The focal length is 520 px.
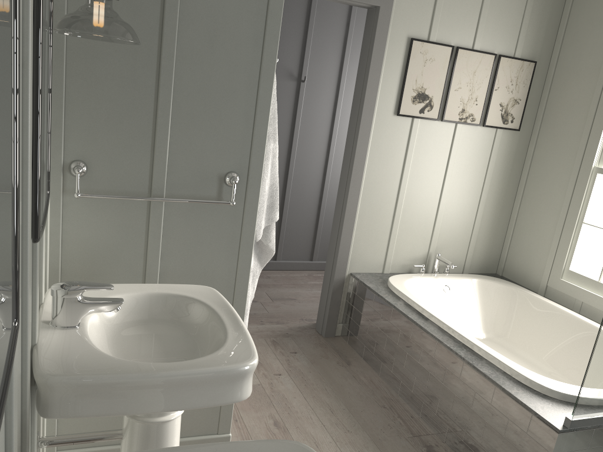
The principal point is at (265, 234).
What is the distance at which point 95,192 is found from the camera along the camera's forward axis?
1.82 m

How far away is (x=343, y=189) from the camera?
3.33 metres

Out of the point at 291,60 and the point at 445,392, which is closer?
the point at 445,392

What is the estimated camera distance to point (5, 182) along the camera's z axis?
0.57m

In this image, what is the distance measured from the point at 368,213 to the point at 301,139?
1347 millimetres

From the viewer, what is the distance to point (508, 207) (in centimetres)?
377

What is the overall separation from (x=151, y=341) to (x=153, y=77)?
883 millimetres

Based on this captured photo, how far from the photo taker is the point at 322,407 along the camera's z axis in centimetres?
274

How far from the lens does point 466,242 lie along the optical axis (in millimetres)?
3741

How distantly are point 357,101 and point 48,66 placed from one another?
224cm

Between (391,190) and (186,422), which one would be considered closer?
(186,422)

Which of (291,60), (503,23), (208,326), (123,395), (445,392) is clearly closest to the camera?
(123,395)

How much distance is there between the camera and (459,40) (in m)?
3.25

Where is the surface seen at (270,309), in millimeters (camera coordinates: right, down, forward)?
(41, 566, 3889)

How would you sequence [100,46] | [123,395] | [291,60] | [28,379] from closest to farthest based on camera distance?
[28,379]
[123,395]
[100,46]
[291,60]

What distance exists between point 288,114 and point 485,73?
1.61m

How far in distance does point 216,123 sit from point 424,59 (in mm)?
1874

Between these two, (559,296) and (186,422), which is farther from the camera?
(559,296)

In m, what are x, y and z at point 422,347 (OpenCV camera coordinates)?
(0.83, 0.60, 2.76)

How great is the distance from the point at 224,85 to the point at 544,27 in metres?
2.67

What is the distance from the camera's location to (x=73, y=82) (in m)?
1.69

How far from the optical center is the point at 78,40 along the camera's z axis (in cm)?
166

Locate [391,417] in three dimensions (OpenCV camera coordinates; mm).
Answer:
(661, 962, 2728)
